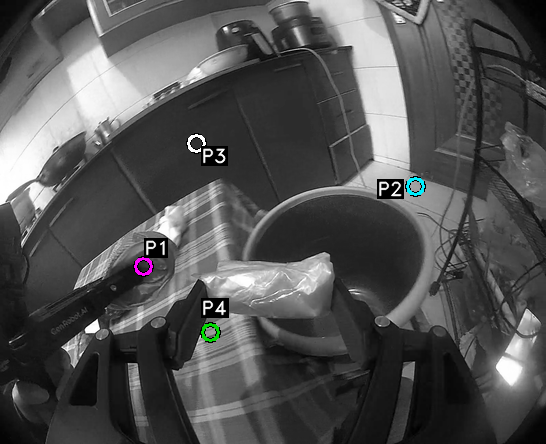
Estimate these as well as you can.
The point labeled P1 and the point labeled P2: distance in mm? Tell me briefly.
Straight line: 1256 millimetres.
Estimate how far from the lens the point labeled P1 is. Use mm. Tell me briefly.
Depth: 148 millimetres.
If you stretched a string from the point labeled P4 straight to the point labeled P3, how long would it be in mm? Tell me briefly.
Estimated: 648 millimetres.
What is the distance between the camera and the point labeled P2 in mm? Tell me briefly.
Looks like 963 millimetres.
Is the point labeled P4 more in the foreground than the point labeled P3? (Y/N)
Y
